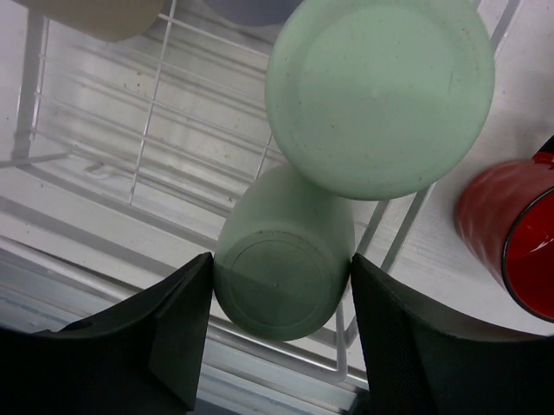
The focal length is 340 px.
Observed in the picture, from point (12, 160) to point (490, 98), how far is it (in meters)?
0.367

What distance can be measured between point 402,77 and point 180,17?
22.8 cm

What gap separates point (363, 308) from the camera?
0.396 feet

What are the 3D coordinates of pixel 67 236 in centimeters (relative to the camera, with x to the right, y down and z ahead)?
(-20.2, 2.2, 31.6)

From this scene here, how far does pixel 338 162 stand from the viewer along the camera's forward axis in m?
0.094

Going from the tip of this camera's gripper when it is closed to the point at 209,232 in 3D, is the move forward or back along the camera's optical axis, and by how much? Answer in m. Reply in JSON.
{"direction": "forward", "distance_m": 0.146}

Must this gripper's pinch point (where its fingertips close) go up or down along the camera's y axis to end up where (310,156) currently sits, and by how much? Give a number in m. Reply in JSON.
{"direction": "up", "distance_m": 0.033}

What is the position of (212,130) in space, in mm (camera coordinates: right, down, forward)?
(-57, -66, 272)

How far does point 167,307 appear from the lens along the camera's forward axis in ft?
0.291

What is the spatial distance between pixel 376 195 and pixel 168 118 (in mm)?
225

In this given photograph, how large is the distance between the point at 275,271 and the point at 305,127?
0.057 m

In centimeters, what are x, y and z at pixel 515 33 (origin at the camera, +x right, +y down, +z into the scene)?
(15.6, -12.1, 22.6)

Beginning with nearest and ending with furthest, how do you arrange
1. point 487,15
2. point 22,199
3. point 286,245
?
point 286,245 < point 487,15 < point 22,199

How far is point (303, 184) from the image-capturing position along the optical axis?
0.152 m

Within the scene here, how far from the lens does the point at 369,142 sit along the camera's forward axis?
0.298 feet

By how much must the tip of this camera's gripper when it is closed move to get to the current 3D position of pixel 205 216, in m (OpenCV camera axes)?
(-0.066, -0.015, 0.143)

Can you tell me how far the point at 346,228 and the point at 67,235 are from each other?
0.283 meters

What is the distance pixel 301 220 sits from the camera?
0.128 m

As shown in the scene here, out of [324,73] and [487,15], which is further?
[487,15]

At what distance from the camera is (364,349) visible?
0.120 meters

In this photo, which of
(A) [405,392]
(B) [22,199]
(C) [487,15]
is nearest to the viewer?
(A) [405,392]

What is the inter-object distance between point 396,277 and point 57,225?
0.310 metres

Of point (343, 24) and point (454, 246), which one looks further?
point (454, 246)

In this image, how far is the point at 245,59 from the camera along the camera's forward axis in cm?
25.3

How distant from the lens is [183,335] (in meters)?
0.103

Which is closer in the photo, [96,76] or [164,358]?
[164,358]

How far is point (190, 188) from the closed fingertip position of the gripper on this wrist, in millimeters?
163
